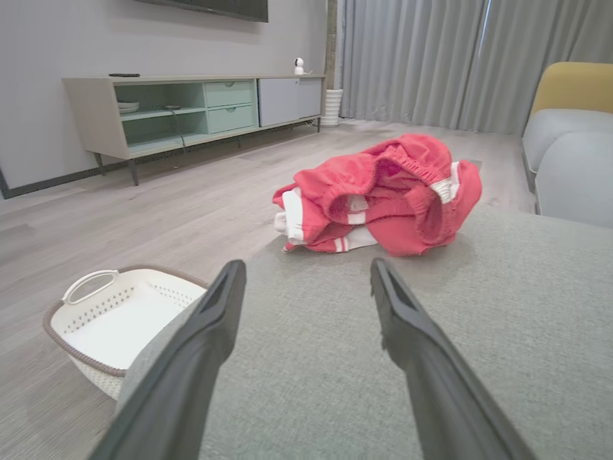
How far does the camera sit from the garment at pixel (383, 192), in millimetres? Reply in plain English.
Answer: The garment at pixel (383, 192) has a depth from the camera of 328 millimetres.
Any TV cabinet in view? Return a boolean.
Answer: True
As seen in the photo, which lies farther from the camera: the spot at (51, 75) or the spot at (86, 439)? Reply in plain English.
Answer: Between the spot at (51, 75) and the spot at (86, 439), the object deeper in the scene is the spot at (51, 75).
